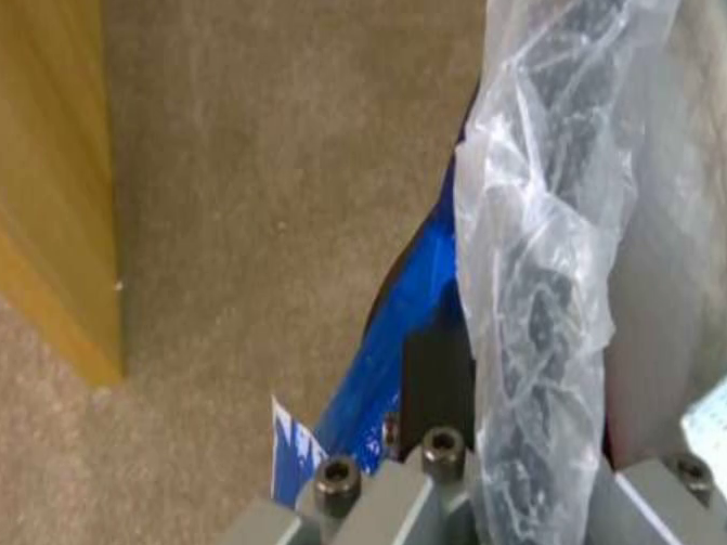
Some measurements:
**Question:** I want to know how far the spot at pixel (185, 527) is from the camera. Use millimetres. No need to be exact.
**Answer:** 407

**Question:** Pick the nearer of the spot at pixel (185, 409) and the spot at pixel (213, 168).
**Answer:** spot at pixel (185, 409)

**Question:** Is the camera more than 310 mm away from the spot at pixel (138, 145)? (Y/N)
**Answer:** Y.

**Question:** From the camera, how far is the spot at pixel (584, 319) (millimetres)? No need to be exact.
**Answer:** 88

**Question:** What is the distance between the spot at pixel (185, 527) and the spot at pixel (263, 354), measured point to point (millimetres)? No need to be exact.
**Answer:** 116

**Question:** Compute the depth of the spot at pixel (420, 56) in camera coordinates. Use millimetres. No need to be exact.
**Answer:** 578

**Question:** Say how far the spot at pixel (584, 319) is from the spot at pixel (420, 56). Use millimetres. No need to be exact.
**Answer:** 523

